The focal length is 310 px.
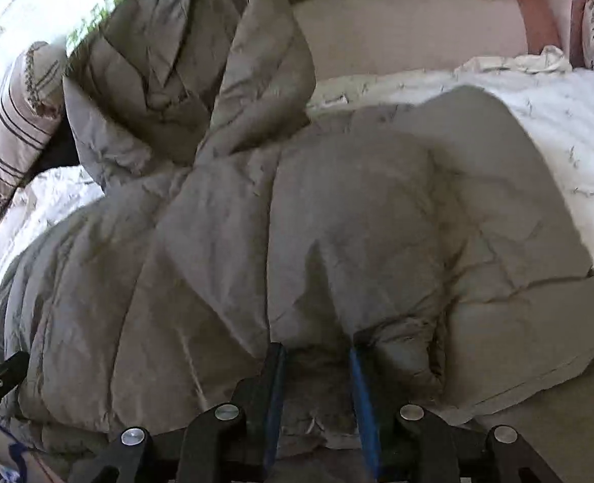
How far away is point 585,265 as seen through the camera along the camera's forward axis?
0.09 m

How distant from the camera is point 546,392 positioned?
79 millimetres

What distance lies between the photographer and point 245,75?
25.6cm

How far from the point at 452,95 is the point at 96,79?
35.4 cm

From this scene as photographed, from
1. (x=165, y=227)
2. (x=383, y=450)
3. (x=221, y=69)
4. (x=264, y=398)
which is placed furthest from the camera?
(x=221, y=69)

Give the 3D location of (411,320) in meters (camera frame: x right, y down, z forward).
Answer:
(0.038, 0.025, 0.095)

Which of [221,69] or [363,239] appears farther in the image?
[221,69]

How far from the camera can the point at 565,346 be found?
0.264 feet

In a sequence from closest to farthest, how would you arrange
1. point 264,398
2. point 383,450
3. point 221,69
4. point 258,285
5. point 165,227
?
1. point 383,450
2. point 264,398
3. point 258,285
4. point 165,227
5. point 221,69

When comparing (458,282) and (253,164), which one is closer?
(458,282)

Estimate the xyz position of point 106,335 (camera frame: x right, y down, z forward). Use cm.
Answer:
(-8.6, 3.9, 11.7)

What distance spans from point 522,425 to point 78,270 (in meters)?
0.22

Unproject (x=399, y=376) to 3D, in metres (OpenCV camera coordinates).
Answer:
(0.033, 0.043, 0.090)

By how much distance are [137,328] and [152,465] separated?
0.07m

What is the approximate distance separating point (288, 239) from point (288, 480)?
9.6 cm

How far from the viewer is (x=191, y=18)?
0.25 metres

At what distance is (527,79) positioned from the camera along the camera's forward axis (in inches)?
11.38

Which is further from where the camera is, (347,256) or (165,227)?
(165,227)

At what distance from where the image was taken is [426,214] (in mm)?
112

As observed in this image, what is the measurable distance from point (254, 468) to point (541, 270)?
123 mm

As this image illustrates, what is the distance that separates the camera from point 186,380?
105 millimetres

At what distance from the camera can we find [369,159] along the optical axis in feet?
0.43

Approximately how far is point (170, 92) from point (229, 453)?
0.35 meters
